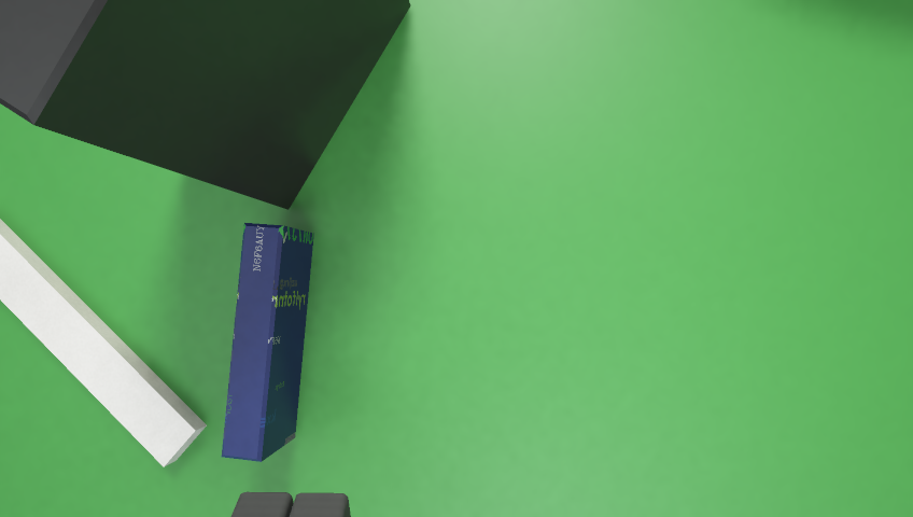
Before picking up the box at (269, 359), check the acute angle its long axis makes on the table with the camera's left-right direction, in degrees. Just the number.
85
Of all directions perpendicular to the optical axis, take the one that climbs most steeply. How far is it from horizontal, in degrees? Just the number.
6
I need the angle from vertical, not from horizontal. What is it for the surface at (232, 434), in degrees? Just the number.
90
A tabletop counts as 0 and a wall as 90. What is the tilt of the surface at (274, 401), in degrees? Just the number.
90
